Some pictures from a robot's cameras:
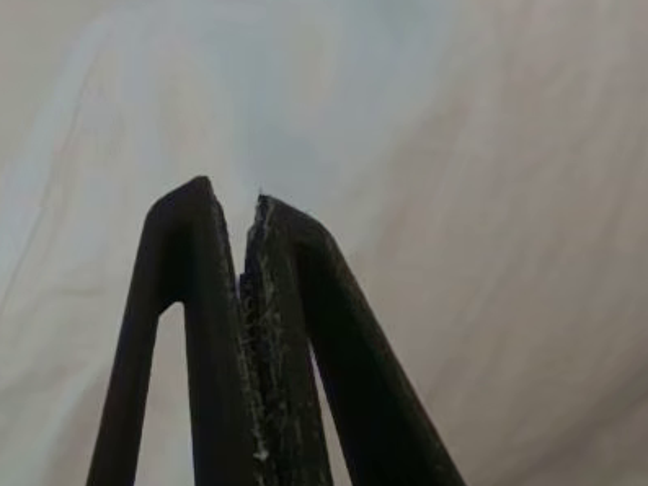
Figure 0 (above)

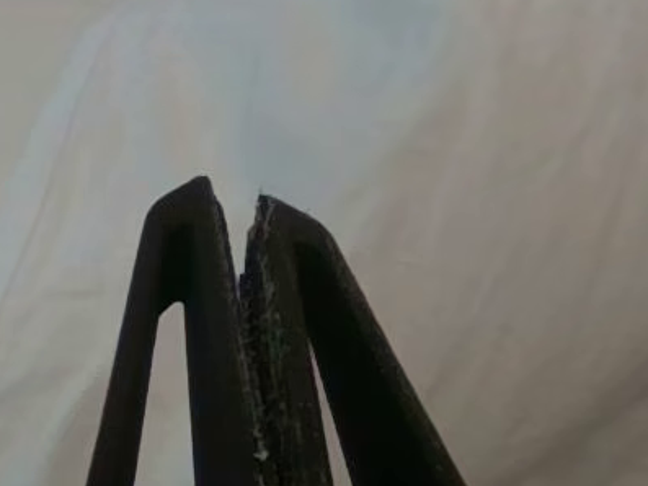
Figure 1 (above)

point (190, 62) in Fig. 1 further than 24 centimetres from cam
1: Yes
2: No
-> 1
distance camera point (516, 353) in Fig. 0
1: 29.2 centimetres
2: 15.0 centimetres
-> 1
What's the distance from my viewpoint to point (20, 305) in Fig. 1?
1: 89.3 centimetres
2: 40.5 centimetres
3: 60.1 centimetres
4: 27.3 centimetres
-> 4
